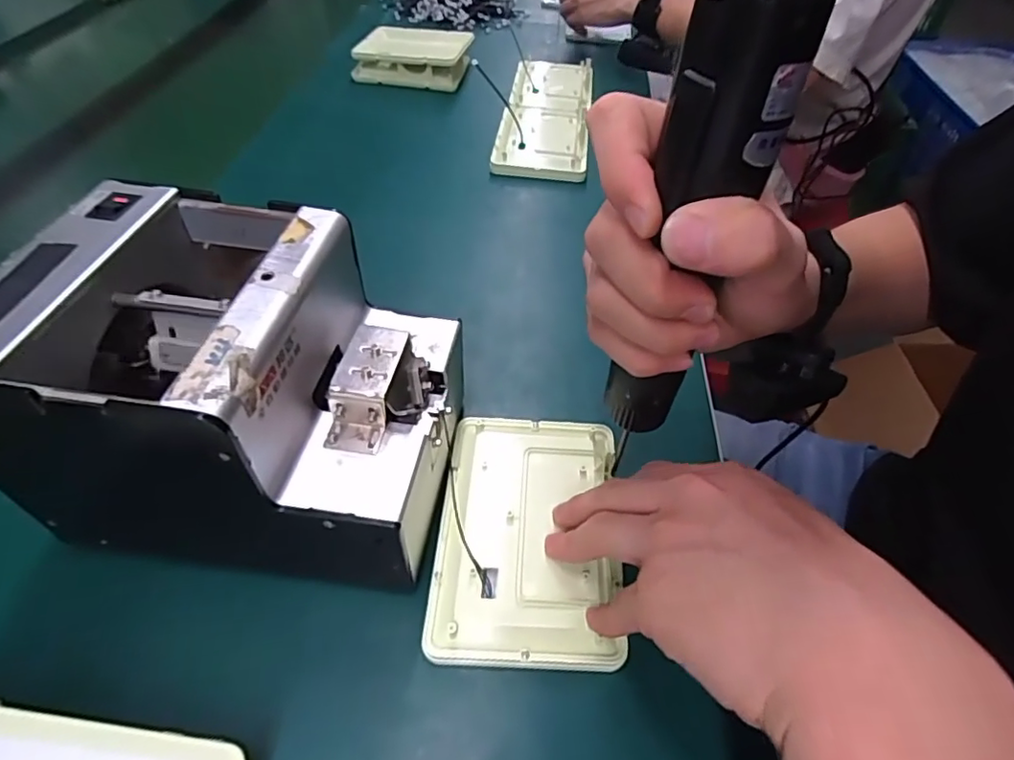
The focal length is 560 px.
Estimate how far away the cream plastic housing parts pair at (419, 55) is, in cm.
73.7
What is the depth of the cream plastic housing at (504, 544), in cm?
31.2
